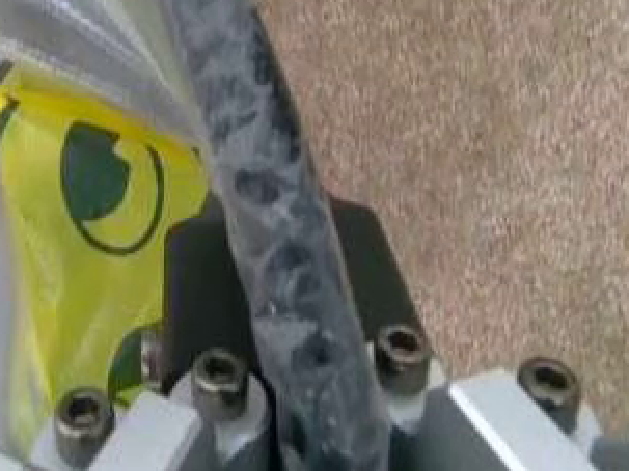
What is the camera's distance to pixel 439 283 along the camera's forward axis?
0.320m

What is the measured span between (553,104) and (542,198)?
0.104 feet

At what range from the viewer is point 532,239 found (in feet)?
1.053

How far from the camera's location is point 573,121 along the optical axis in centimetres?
32.3

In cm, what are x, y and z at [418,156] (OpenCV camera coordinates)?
(4.6, -2.7, 32.3)

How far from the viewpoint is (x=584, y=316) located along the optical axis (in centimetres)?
31.9

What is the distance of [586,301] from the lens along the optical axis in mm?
319

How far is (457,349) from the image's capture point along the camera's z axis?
319mm

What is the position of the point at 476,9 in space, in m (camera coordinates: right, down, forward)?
(0.072, -0.078, 0.325)

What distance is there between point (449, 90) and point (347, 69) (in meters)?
0.046

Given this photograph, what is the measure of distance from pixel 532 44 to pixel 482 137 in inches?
1.52

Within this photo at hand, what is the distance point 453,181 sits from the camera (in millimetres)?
323

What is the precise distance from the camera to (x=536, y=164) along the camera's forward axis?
0.323 m

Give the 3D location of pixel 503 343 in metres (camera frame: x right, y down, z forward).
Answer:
(0.080, 0.035, 0.318)

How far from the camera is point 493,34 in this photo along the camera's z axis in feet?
1.066
